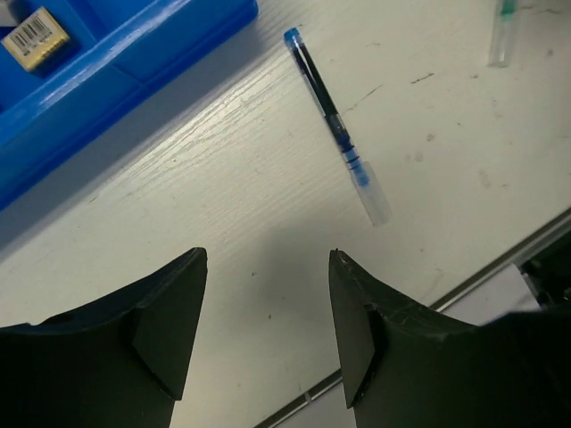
Operator: Quick check: fingertips to the blue tray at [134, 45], along the approach axis, how far? [mm] Number only.
Robot: 66
Operator: Tell me if the blue tray is further right than the fingers. (Y/N)
Robot: N
